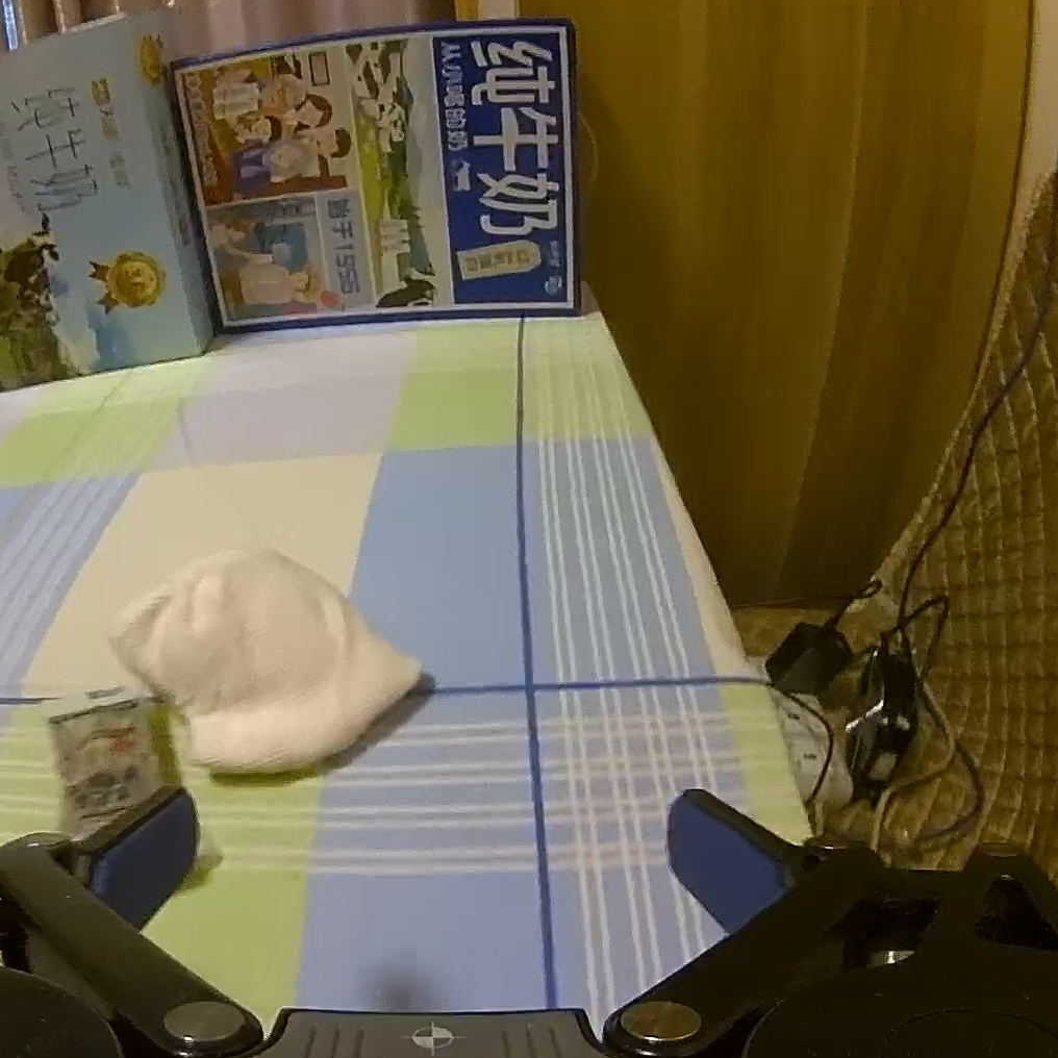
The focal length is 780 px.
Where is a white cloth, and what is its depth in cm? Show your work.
Pixel: (274, 672)
Endpoints: (195, 561), (335, 752)
Apparent span = √((335 - 195)² + (752 - 561)²) = 237 px
Actual span ≈ 8.7 cm
Depth = focal length × actual span / apparent span = 780 × 8.7 / 237 = 28.6 cm
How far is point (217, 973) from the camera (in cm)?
21.8
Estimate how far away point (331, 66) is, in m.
0.435
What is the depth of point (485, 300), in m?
0.550
